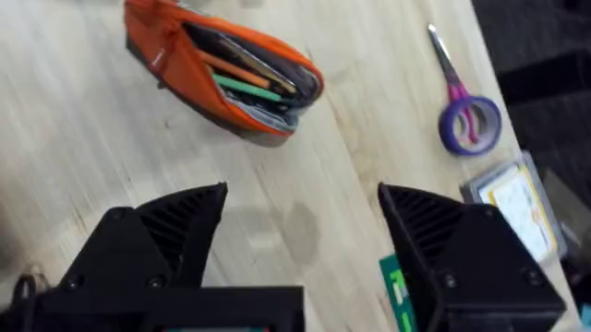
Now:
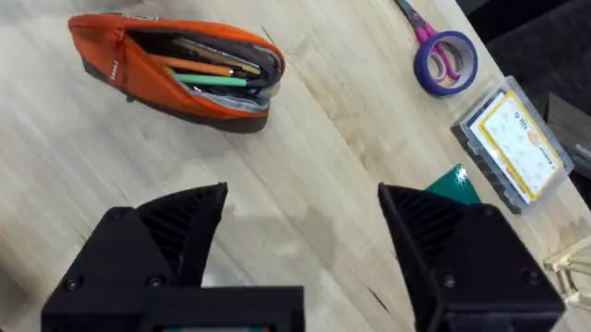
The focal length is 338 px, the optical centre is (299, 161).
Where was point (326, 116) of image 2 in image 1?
[345, 148]
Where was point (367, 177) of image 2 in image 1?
[371, 217]
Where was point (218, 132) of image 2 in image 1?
[238, 139]
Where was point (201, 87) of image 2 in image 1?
[235, 92]
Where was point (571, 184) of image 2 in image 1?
[561, 271]
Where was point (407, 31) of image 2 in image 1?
[441, 86]
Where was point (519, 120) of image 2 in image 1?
[526, 196]
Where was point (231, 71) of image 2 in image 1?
[268, 84]
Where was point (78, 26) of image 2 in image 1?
[134, 5]
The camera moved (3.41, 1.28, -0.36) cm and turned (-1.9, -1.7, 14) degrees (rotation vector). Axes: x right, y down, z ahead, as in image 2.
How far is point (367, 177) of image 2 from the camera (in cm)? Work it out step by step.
Same point in image 1: (371, 217)
Lens distortion: small
With the camera's turn undone = (371, 217) rotated by (1.9, 1.7, -14) degrees = (391, 186)
Parallax in x = 391 - 367 = 24 px
Pixels from centre = 391 - 299 = 92 px
Depth = (focal length · move right - pixels from centre · move ahead) / parallax = (338 · 3.41 - 92 · (-0.36)) / 24 = (1152.58 - (-33.12)) / 24 = 1185.7 / 24 = 49.4 cm
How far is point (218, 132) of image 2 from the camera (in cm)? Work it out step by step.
Same point in image 1: (238, 139)
Lens distortion: small
With the camera's turn undone = (238, 139) rotated by (1.9, 1.7, -14) degrees = (243, 142)
Parallax in x = 243 - 218 = 25 px
Pixels from centre = 243 - 299 = -56 px
Depth = (focal length · move right - pixels from centre · move ahead) / parallax = (338 · 3.41 - (-56) · (-0.36)) / 25 = (1152.58 - 20.16) / 25 = 1132.42 / 25 = 45.3 cm
